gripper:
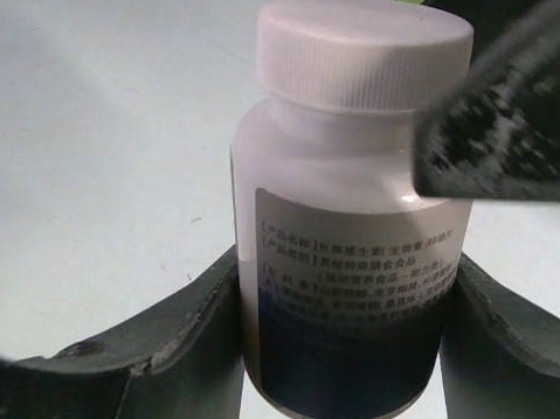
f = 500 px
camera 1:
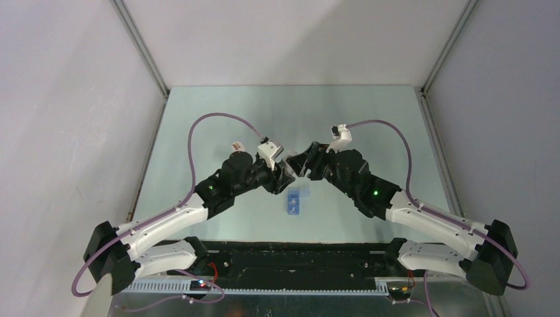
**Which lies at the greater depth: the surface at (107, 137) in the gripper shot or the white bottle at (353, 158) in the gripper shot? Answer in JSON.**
{"estimate": "surface at (107, 137) in the gripper shot"}

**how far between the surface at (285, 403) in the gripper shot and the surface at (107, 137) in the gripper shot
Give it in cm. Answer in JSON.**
{"estimate_cm": 28.2}

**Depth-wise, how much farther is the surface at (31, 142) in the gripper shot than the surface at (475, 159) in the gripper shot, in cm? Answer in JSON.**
{"estimate_cm": 28.9}

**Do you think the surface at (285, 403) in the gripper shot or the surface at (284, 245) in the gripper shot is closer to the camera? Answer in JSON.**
{"estimate": "surface at (284, 245) in the gripper shot"}

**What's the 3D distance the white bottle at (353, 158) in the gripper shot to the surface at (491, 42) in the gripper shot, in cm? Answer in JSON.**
{"estimate_cm": 6.1}

